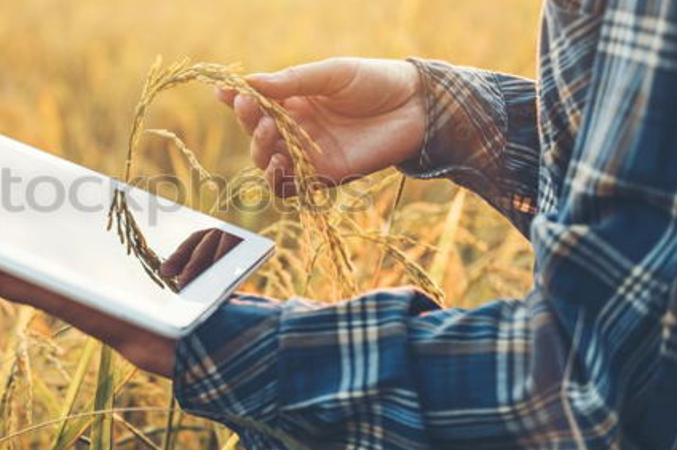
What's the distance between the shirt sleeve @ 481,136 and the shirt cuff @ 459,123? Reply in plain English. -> They're about 14 millimeters apart.
